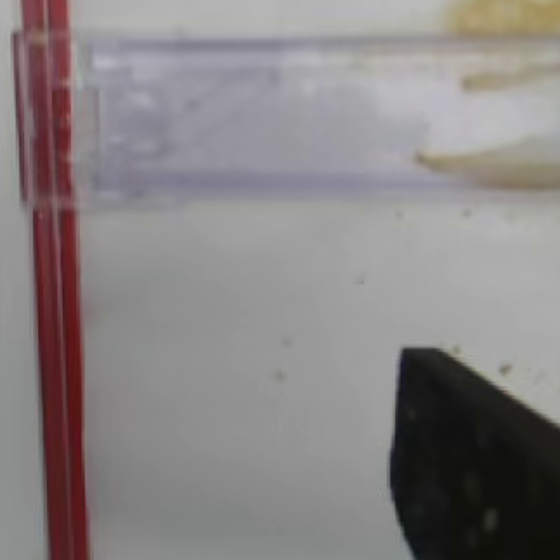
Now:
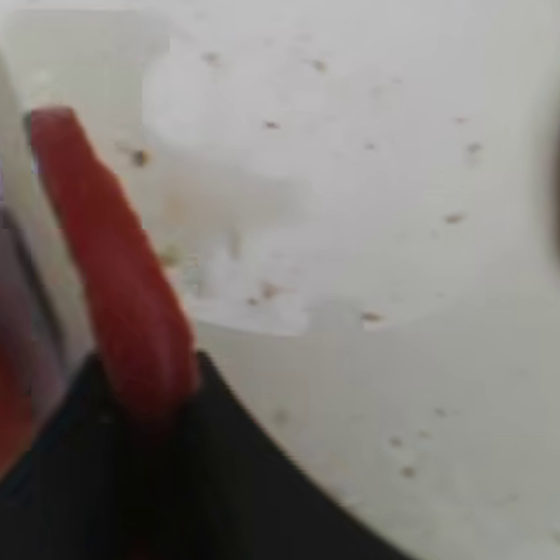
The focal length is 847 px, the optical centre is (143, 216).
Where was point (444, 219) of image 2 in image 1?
out of view
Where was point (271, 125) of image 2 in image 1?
out of view
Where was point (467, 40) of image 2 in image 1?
out of view
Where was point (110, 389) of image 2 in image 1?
on the gripper
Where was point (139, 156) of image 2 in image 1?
out of view
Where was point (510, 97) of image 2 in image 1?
out of view
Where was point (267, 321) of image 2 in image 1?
out of view
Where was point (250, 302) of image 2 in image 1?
out of view
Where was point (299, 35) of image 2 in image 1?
out of view
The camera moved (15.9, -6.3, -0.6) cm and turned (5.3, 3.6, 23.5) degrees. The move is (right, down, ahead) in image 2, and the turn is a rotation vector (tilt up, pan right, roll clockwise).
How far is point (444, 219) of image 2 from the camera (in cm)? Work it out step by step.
Match in image 1: out of view, so can't triangulate
Depth ≈ 20.2 cm
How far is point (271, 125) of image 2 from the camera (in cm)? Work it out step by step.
Match in image 1: out of view, so can't triangulate
Depth ≈ 19.5 cm
